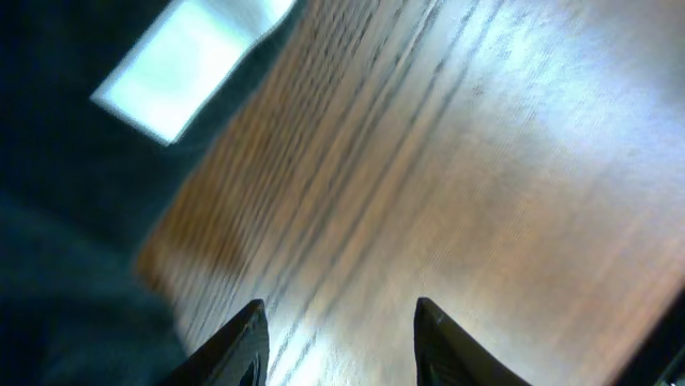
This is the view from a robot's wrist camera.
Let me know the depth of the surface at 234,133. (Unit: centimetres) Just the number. 8.9
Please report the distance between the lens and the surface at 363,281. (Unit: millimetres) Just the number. 127
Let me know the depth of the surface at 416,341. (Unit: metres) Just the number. 0.092
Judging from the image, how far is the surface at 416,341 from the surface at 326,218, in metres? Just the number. 0.044
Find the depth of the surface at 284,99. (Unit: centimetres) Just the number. 9.0
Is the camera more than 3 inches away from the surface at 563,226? yes
